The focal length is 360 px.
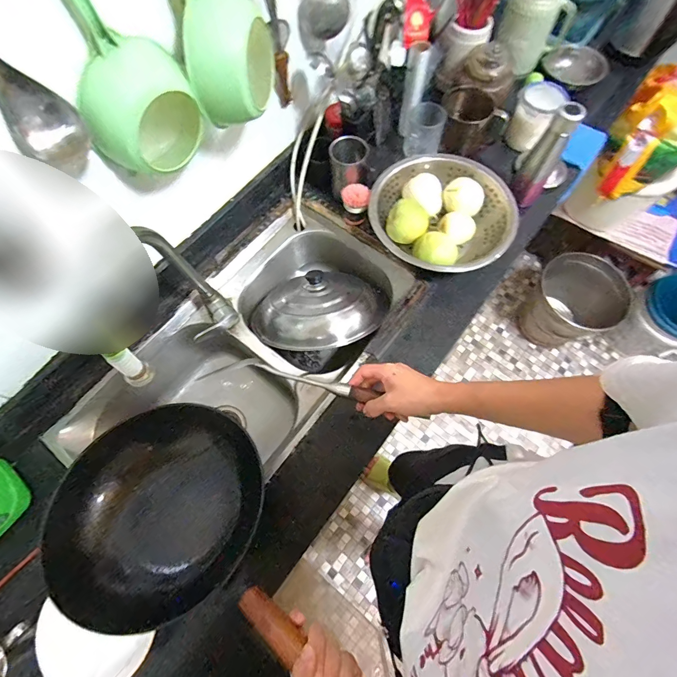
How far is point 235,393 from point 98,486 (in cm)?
38.7

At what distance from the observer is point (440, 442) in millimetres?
1364

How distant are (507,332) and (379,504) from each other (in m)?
0.884

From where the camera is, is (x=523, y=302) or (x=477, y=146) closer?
(x=477, y=146)

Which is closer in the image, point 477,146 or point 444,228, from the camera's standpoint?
point 444,228

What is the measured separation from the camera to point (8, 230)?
457 mm

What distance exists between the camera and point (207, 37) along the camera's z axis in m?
0.463

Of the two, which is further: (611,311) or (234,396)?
(611,311)

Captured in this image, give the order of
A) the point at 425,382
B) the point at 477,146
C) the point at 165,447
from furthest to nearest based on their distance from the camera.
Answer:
the point at 477,146 > the point at 165,447 > the point at 425,382

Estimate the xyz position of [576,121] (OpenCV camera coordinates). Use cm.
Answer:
(42.9, -39.1, 64.1)

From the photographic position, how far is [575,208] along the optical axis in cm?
124.8

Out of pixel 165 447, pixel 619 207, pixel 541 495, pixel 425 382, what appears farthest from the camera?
pixel 619 207

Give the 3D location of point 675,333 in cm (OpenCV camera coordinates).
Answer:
(120.6, -1.8, 127.0)

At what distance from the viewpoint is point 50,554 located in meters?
0.453

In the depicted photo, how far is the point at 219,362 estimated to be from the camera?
90.3 cm

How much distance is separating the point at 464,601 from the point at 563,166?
0.940m

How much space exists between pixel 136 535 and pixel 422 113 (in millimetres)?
980

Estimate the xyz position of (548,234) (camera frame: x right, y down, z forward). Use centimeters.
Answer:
(85.7, -42.5, 144.7)

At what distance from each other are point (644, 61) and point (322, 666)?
56.55 inches

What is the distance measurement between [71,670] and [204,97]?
85.6 cm

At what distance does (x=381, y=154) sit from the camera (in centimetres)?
88.9

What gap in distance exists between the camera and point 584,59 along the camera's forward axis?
0.946 metres

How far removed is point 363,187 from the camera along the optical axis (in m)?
0.783
